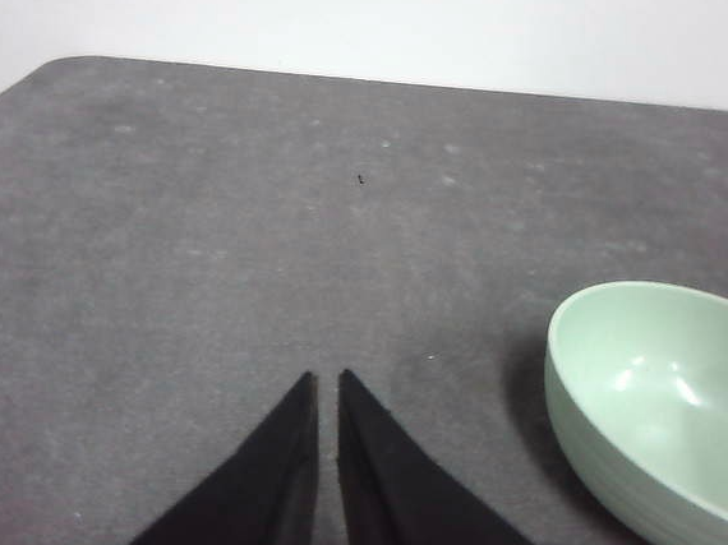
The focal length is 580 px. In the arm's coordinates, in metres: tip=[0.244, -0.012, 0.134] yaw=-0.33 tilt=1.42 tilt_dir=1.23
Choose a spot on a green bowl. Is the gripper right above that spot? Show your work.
Green bowl: pixel (645, 409)
Spot straight below the gripper: below the picture
Error right in the picture ≈ 0.158 m
Error up in the picture ≈ 0.111 m
Picture right, in the arm's axes = (cos(yaw), sin(yaw)) = (cos(-0.33), sin(-0.33)) = (0.946, -0.324)
Picture up, in the arm's axes = (-sin(yaw), cos(yaw)) = (0.324, 0.946)
Move = error right × picture right + error up × picture up = 0.158 × (0.946, -0.324) + 0.111 × (0.324, 0.946) = (0.185, 0.054) m
New position = tip + move = (0.244, -0.012) + (0.185, 0.054) = (0.429, 0.042) m
Length of the move = √(0.185² + 0.054²) = 0.193 m
Lined up (within 0.02 m)? 0.193 ≥ 0.02, so no
